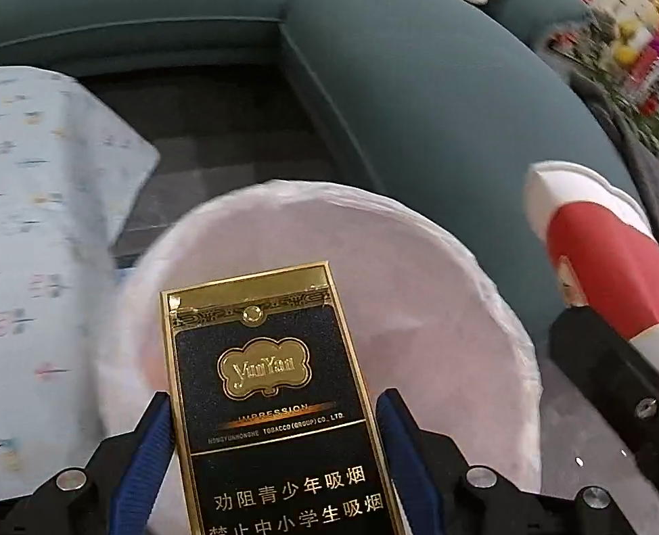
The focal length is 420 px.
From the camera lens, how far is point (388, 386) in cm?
35.7

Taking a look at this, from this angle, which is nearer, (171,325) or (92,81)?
(171,325)

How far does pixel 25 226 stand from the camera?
0.204 m

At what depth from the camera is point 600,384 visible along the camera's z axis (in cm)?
8.5

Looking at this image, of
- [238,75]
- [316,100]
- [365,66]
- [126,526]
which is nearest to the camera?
[126,526]

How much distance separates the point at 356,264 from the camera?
12.25 inches

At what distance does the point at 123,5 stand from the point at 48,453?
0.749m

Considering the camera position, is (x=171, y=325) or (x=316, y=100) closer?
(x=171, y=325)

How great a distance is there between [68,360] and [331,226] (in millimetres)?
184

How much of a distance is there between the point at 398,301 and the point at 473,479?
248 mm

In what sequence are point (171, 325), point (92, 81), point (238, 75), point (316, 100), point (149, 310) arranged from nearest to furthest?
point (171, 325)
point (149, 310)
point (316, 100)
point (92, 81)
point (238, 75)

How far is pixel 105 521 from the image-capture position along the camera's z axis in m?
0.057

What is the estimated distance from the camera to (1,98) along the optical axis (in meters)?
0.253

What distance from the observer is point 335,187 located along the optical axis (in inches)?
10.44

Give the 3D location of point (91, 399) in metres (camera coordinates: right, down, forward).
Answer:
(-0.116, 0.065, 0.174)

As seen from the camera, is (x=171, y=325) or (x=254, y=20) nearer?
(x=171, y=325)

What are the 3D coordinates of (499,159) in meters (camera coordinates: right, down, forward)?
(0.227, -0.142, 0.506)

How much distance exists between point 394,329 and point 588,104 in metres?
0.854

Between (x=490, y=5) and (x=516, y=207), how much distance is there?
959 mm

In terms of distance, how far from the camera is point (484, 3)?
1028 millimetres

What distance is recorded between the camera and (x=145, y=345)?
0.559 feet

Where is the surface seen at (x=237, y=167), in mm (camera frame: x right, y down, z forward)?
(-203, -228, 906)

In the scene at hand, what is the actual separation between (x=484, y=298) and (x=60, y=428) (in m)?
0.263
